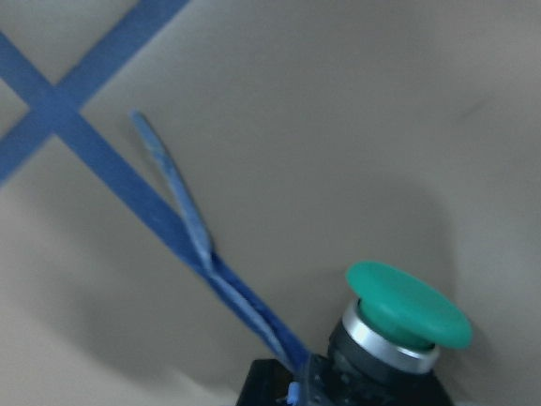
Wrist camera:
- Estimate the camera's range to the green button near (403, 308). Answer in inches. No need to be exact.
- approx. 5 in
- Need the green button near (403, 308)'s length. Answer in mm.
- approx. 42 mm
